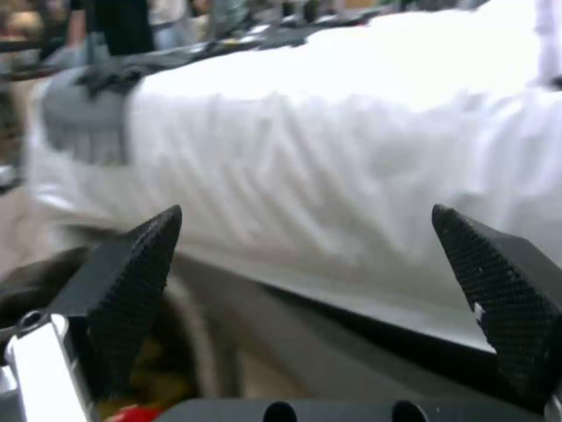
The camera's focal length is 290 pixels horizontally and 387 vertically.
Input: how far past point (487,145) is point (91,232), depth-wise
(in cm) Tell me briefly.
Output: About 74.2 cm.
Input: How far does point (465,63) lie from the point of view of this shot? (in cm) Tell me briefly.
Output: 32.3 cm from the camera.
Input: Which one is more distant from the lens: point (429,324) or point (124,176)? Tell me briefly.
Output: Point (124,176), by depth.
